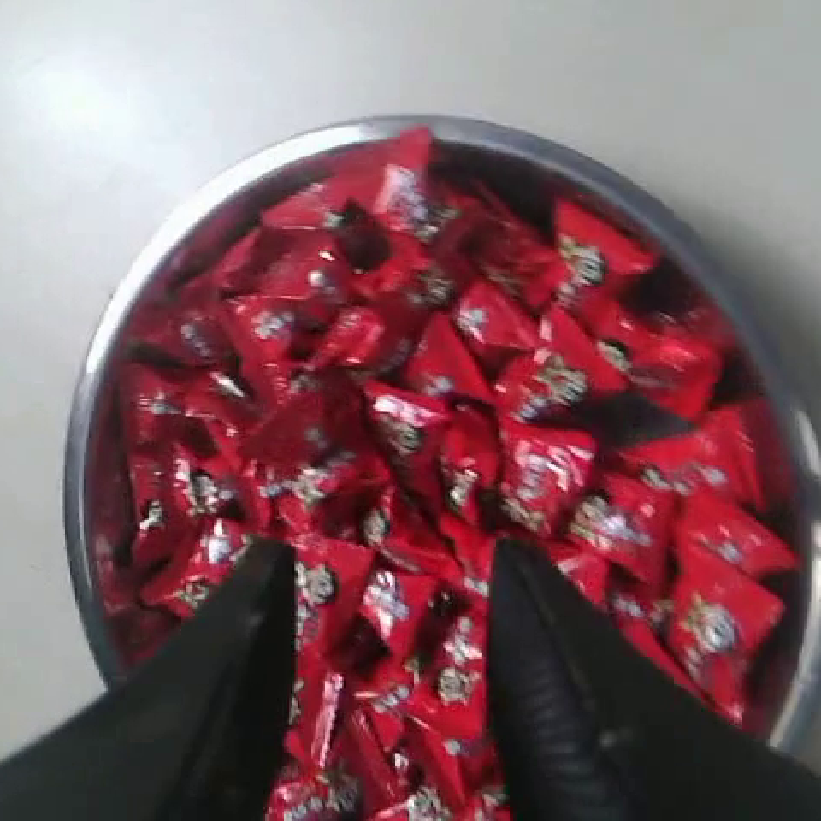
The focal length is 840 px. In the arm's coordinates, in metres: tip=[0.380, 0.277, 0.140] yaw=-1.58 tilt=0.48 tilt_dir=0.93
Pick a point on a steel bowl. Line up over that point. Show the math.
Steel bowl: pixel (527, 166)
Where the gripper would land: (568, 453)
Gap right in the picture ~ -0.012 m
Gap up in the picture ~ 0.081 m
Picture right, in the arm's axes = (cos(yaw), sin(yaw)) = (cos(-1.58), sin(-1.58)) = (-0.009, -1.000)
Picture up, in the arm's axes = (-sin(yaw), cos(yaw)) = (1.000, -0.009)
Move = gap right * picture right + gap up * picture up = -0.012 * (-0.009, -1.000) + 0.081 * (1.000, -0.009) = (0.081, 0.011) m
Goal = tip + move = (0.380, 0.277) + (0.081, 0.011) = (0.461, 0.288) m
Distance to move = sqrt(0.081**2 + 0.011**2) = 0.082 m
Lined up already (within 0.02 m)? 0.082 >= 0.02, so no
